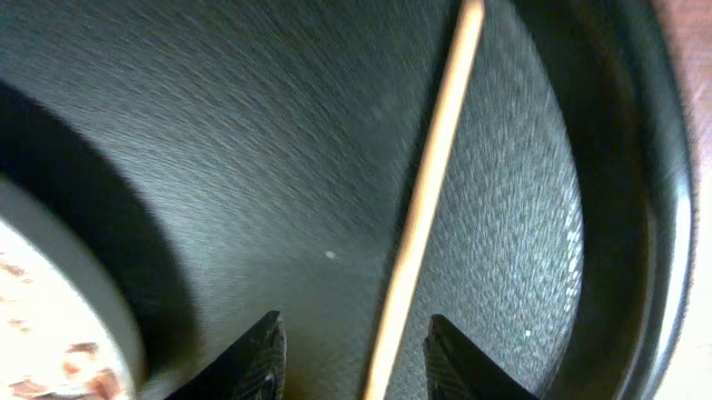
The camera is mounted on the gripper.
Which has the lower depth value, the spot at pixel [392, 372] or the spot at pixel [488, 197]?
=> the spot at pixel [488, 197]
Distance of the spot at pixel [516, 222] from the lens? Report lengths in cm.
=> 10.6 cm
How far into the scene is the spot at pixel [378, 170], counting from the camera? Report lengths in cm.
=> 10.5 cm
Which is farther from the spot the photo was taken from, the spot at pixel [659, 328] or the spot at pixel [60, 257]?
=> the spot at pixel [60, 257]
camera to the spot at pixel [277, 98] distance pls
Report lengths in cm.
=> 10.0 cm
